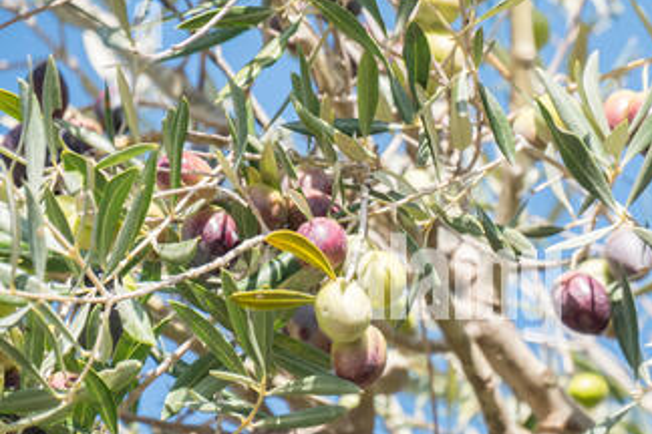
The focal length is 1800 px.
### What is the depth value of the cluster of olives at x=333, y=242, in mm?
546 millimetres

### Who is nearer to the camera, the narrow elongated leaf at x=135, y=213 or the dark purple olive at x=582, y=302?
The narrow elongated leaf

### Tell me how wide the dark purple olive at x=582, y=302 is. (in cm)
2.0 centimetres

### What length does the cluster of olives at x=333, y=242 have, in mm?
87 millimetres

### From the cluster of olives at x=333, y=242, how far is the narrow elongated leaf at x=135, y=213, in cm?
6.0 centimetres

